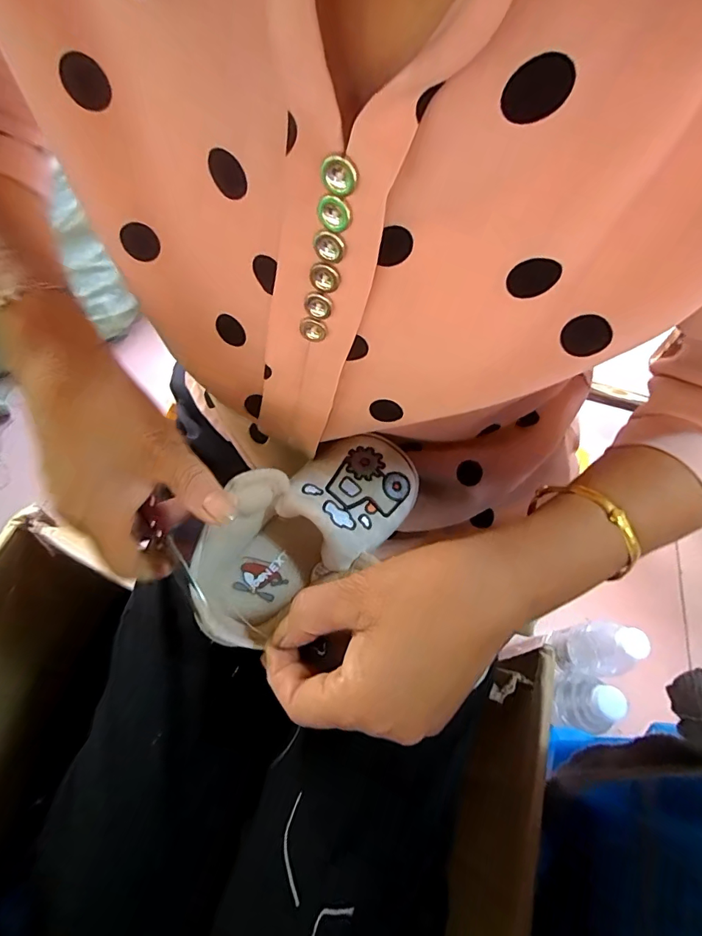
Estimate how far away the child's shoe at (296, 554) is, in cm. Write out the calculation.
Opposite edges: (197, 622), (407, 456)
Real size across the view ≈ 15.1 cm
Size in the image = √((407 − 197)² + (622 − 456)²) = 268 px
Focal length ≈ 460 px
Depth = focal length × real size ÷ size in the image = 460 × 15.1 ÷ 268 = 25.9 cm
